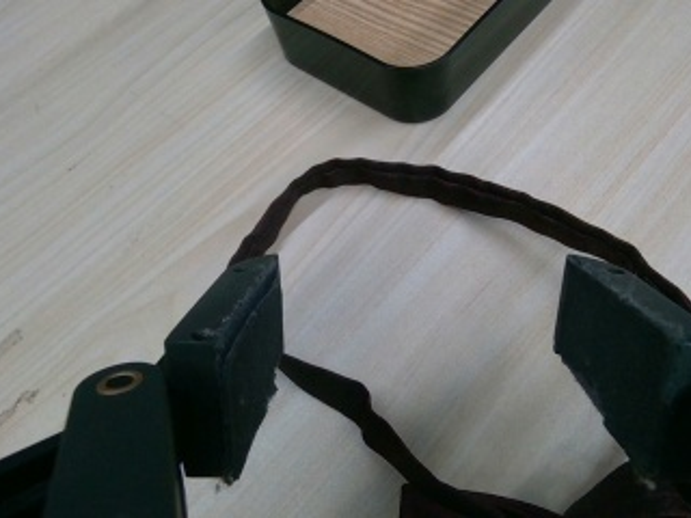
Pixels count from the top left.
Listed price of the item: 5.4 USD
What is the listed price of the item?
5.4 USD

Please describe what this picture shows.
The picture shows two dark gripper jaws over a pale, wood-grained surface, with a dark looped strap between them and part of a dark-rimmed tray with a wood-patterned base at the top.

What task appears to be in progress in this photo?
A gripper appears to be positioned to grasp an item on the surface beneath it.

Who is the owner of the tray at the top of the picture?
The photo cannot show that.

Taking 5 inches as the threshold, is the dark strap @ x=430, y=184 beyond it from the camera?
Yes.

